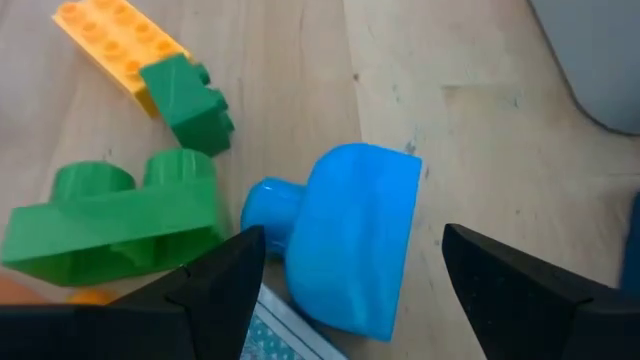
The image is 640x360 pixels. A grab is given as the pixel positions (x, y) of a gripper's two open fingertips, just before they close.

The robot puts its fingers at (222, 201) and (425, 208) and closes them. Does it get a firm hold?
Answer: No

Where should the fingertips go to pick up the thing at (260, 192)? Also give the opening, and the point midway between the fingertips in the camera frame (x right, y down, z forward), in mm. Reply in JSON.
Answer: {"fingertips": [[296, 167], [382, 358]], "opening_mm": 79, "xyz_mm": [5, 28, 125]}

